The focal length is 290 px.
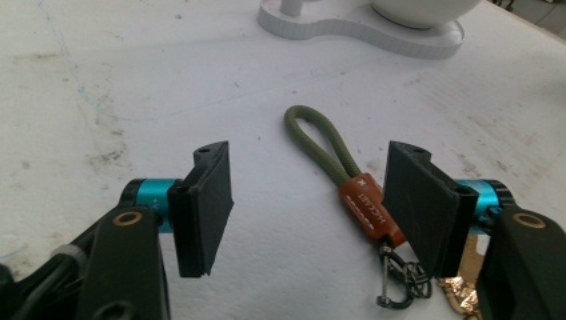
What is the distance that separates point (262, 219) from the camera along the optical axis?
0.142 metres

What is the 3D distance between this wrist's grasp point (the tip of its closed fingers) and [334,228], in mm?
46

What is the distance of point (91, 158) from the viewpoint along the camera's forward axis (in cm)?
14.4

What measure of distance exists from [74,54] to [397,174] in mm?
215

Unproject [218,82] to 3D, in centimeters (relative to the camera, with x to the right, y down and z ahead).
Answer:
(-4.6, -5.5, 20.3)

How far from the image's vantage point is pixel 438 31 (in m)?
0.322

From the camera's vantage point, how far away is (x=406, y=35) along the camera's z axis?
0.292 m

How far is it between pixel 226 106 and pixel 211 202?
118mm

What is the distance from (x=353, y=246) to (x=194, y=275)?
0.291 feet

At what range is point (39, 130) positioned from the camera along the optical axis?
0.149m

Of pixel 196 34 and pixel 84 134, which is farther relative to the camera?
pixel 196 34

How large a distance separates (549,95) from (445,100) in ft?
0.488

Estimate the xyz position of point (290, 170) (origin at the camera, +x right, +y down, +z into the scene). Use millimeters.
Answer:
(4, 6, 166)

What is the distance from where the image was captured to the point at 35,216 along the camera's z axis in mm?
121

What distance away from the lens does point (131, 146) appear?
0.505 ft

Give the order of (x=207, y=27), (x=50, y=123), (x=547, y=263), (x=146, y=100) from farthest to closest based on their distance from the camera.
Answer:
1. (x=207, y=27)
2. (x=146, y=100)
3. (x=50, y=123)
4. (x=547, y=263)

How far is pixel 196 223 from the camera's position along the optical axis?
0.239ft

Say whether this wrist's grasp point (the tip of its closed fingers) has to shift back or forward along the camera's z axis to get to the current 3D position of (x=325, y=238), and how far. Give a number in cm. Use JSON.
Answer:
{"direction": "forward", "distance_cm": 2.9}

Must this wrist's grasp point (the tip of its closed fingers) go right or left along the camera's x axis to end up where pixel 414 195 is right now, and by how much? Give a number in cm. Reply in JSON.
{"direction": "right", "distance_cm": 3.1}

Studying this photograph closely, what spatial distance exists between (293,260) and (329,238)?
23 mm

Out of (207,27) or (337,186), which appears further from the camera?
(207,27)

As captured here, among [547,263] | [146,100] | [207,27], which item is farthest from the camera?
[207,27]

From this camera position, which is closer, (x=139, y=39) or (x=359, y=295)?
(x=359, y=295)

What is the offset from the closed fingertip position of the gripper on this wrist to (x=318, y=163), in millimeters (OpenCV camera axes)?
(11, -6, 57)

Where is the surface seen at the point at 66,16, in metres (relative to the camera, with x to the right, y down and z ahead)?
(-0.164, -0.108, 0.217)

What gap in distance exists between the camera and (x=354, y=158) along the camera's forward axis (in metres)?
0.183

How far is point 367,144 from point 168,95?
0.438ft
